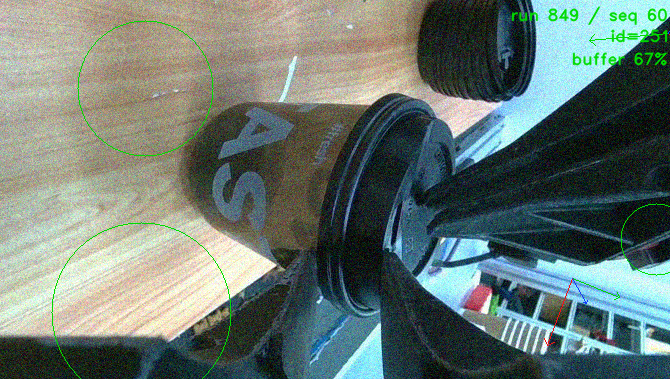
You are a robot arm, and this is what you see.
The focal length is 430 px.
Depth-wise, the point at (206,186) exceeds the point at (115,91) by 2.7 cm.
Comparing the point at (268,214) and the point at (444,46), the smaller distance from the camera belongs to the point at (268,214).
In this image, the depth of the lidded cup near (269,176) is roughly 16.3 cm.
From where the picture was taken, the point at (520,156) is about 15.8 cm away.
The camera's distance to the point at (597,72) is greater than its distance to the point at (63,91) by 51.3 cm.
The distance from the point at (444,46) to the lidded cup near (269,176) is 25.5 cm.
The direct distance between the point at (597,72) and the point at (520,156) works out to 63.0 cm.
